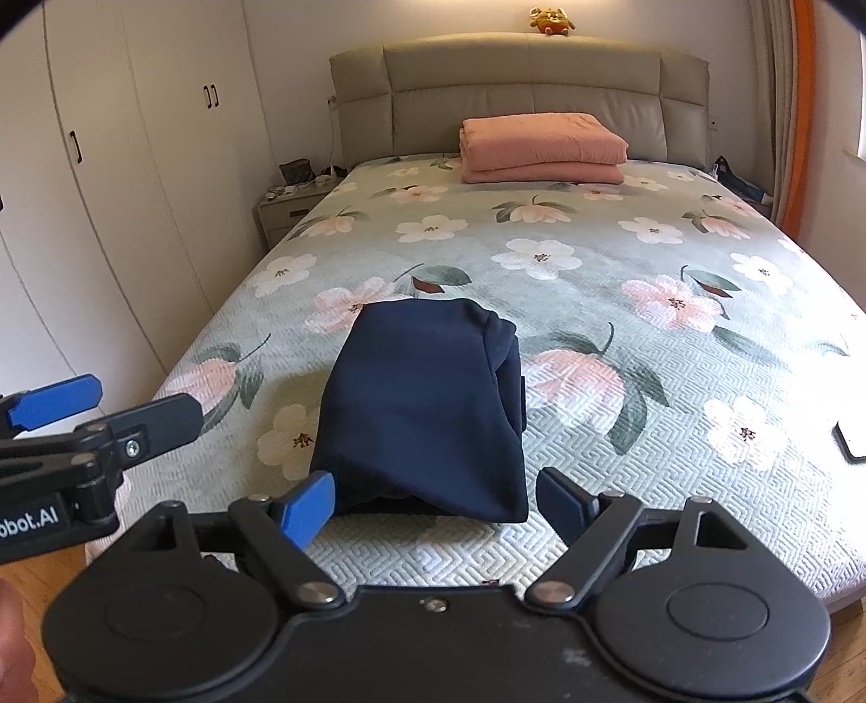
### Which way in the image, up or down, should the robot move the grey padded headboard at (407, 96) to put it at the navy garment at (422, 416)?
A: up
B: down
B

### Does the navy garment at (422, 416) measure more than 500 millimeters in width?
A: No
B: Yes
A

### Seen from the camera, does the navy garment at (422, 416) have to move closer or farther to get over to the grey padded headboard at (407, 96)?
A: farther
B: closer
A

